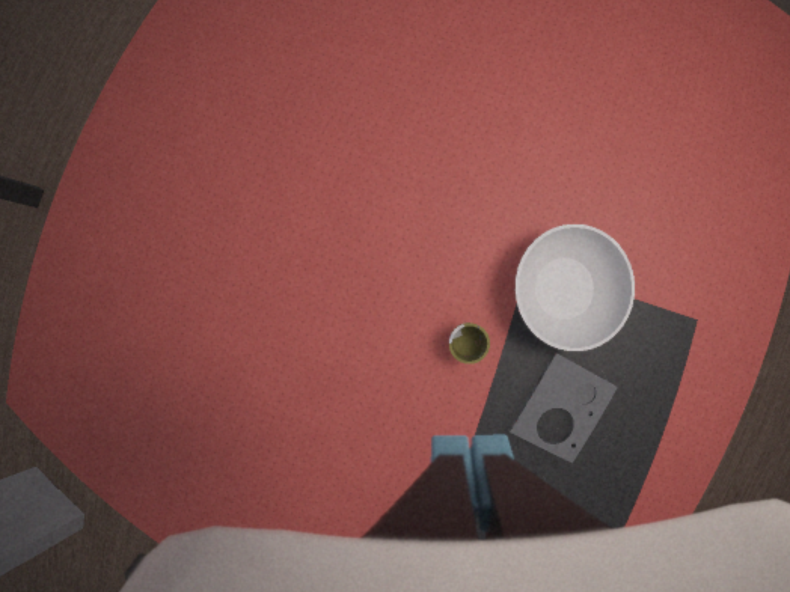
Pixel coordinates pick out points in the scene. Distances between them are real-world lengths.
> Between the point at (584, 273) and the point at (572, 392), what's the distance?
About 11.7 centimeters.
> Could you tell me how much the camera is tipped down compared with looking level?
About 83 degrees.
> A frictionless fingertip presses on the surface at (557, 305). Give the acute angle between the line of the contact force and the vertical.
About 2 degrees.
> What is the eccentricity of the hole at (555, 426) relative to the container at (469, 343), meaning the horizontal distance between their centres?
About 12.2 centimeters.
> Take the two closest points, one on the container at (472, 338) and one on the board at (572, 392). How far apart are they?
About 6.3 centimeters.
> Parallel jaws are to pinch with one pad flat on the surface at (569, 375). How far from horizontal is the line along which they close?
About 90 degrees.
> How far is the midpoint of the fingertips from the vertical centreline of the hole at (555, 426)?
About 13.4 centimeters.
